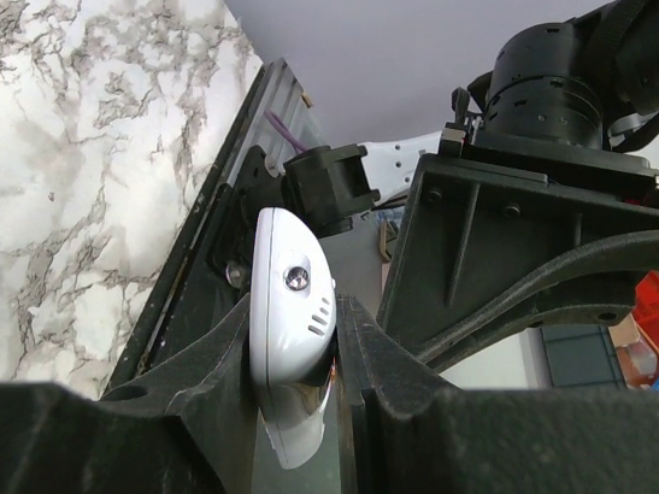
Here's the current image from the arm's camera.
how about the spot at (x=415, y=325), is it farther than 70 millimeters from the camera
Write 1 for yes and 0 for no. 1
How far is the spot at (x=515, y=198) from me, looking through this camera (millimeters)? About 176 millimeters.
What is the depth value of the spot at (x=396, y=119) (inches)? 31.3 inches or so.
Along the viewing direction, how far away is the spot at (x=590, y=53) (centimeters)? Somewhere near 22.4 centimeters.
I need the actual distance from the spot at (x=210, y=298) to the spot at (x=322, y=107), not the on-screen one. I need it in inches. Best guess: 17.5 inches.
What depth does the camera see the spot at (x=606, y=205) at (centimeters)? About 16.7 centimeters from the camera.
